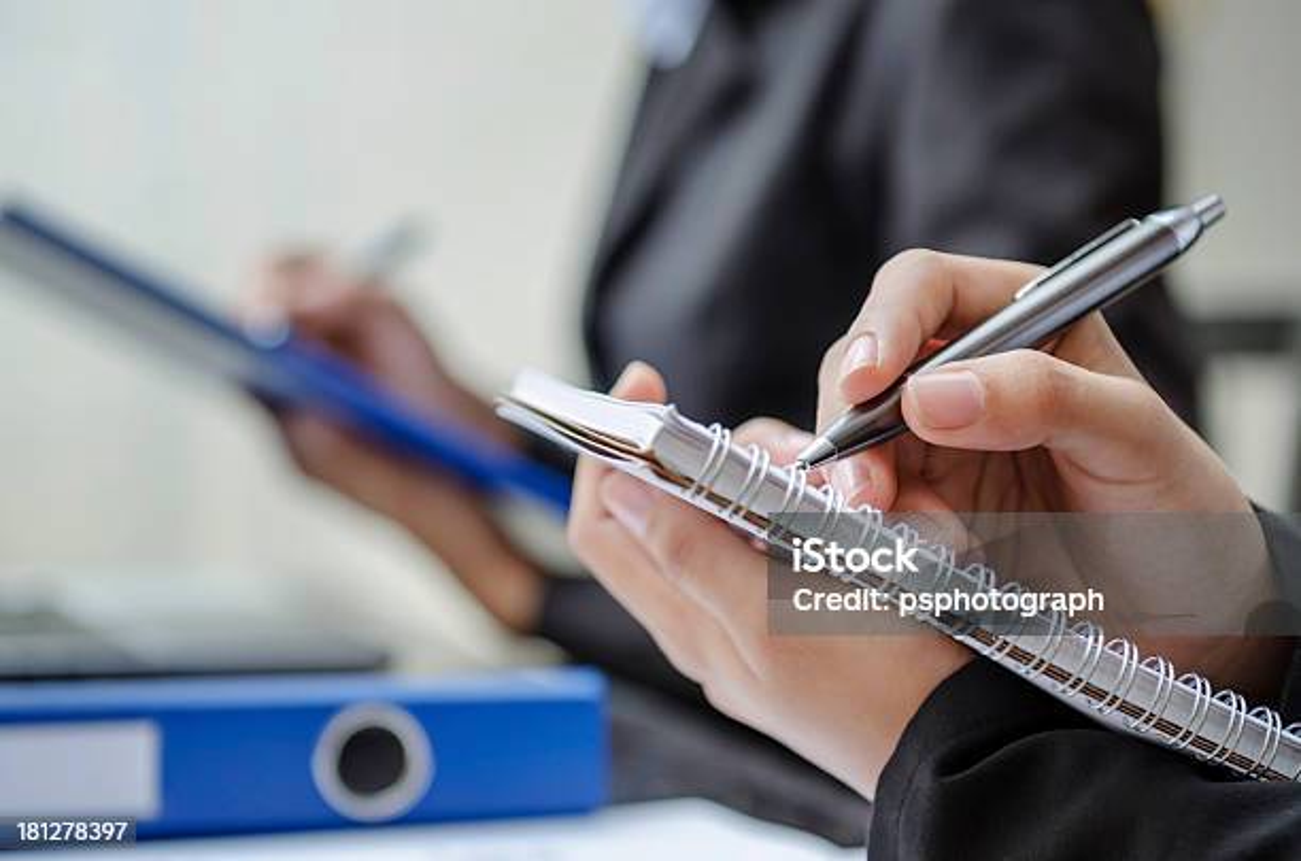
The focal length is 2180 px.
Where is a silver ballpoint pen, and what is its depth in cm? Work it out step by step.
Location: (1034, 313)
Edges: (796, 462), (1217, 198)
Size in pixels = √((1217 - 796)² + (462 - 198)²) = 497 px
Real size ≈ 12.3 cm
Depth = focal length × real size / size in pixels = 2180 × 12.3 / 497 = 54.0 cm
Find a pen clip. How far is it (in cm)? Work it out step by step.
Location: (1078, 256)
Edges: (1012, 298), (1138, 220)
Size in pixels = √((1138 - 1012)² + (298 - 220)²) = 148 px
Real size ≈ 3.8 cm
Depth = focal length × real size / size in pixels = 2180 × 3.8 / 148 = 56.0 cm
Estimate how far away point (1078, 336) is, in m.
0.549
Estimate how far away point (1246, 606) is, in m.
0.557
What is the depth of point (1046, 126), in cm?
78.0
